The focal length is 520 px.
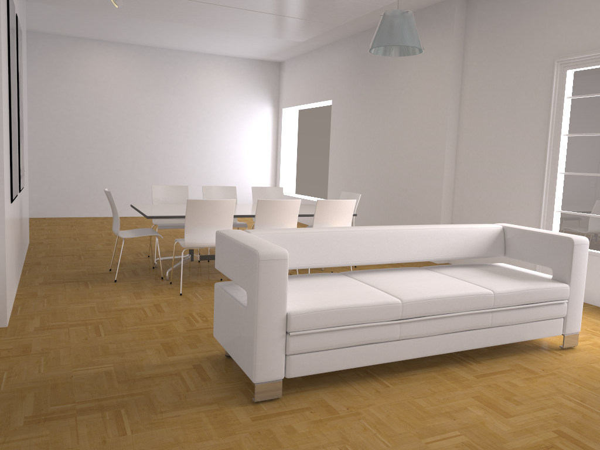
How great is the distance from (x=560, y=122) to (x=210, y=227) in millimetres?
3837

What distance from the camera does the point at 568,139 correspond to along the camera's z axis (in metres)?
5.49

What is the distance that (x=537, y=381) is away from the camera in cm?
328

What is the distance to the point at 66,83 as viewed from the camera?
1004 centimetres

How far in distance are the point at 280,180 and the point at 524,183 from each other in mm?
6712

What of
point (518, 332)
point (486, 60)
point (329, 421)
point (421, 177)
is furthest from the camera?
point (421, 177)

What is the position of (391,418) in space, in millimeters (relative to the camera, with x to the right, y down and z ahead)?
(482, 1076, 2733)

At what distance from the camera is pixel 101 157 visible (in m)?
10.5

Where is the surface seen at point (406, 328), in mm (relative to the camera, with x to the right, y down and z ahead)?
(656, 701, 3185)

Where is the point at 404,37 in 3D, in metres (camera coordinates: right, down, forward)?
(0.82, -1.39, 4.09)

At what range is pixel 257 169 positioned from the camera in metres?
11.9

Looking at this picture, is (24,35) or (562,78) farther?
(24,35)

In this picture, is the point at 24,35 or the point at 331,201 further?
the point at 24,35

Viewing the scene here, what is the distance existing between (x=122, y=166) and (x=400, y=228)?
812 cm

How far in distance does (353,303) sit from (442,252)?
1318 millimetres

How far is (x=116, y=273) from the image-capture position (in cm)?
575

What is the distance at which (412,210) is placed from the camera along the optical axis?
24.7ft

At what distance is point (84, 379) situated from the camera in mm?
3055

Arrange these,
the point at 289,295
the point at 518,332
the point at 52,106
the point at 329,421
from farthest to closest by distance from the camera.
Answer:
the point at 52,106, the point at 518,332, the point at 289,295, the point at 329,421

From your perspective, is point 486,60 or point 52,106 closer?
point 486,60

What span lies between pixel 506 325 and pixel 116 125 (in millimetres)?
8994

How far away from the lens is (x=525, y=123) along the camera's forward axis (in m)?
5.93

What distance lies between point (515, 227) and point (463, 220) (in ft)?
8.54
